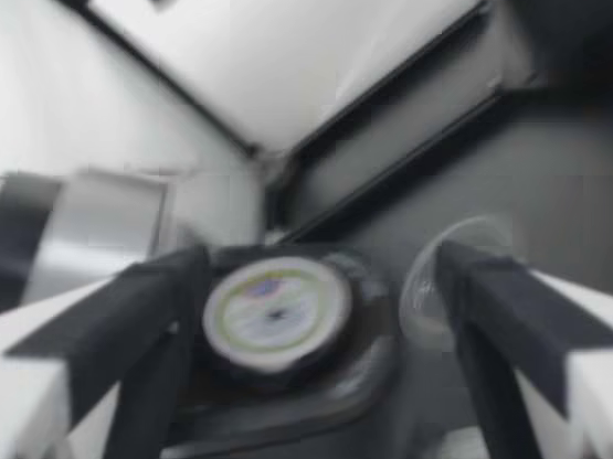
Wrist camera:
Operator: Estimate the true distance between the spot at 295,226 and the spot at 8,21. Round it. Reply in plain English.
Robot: About 36 centimetres apart.
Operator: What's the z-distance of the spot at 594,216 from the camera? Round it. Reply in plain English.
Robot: The depth is 51 centimetres.
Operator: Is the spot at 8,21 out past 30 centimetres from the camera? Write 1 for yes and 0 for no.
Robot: 1
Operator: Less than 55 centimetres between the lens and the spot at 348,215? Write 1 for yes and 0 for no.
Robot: 0
